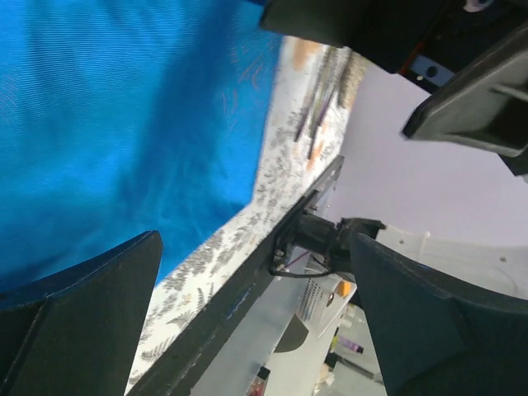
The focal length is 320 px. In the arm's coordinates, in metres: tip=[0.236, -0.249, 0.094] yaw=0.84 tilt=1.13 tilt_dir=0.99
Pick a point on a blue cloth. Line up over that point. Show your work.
Blue cloth: pixel (134, 101)
Spot straight below the gripper: (135, 195)
Gap right in the image ≈ 0.016 m
Gap up in the image ≈ 0.047 m
Image right, in the arm's axes = (cos(yaw), sin(yaw)) = (cos(0.84), sin(0.84)) = (0.667, 0.745)
Image up, in the arm's axes = (-sin(yaw), cos(yaw)) = (-0.745, 0.667)
Move = gap right × image right + gap up × image up = 0.016 × (0.667, 0.745) + 0.047 × (-0.745, 0.667) = (-0.024, 0.043) m
Goal = tip + move = (0.236, -0.249) + (-0.024, 0.043) = (0.212, -0.206) m
Length of the move = √((-0.024)² + 0.043²) = 0.049 m
Lined up already (within 0.02 m)? 0.049 ≥ 0.02, so no
